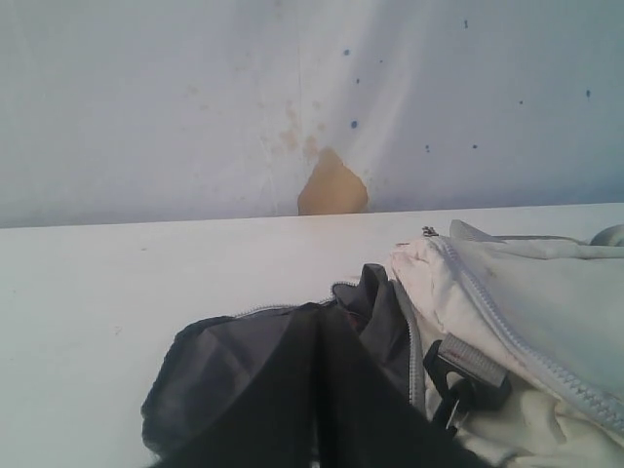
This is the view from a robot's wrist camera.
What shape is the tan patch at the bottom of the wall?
Roughly triangular, with a rounded top

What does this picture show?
A dark fabric item and a pale one, both with zips, lie on a white surface in front of a pale, marked wall.

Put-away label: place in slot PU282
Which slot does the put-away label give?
PU282

distance from the bag at (526, 292) to the spot at (54, 201)? Reply in plain English.
Somewhere around 73.3 centimetres.

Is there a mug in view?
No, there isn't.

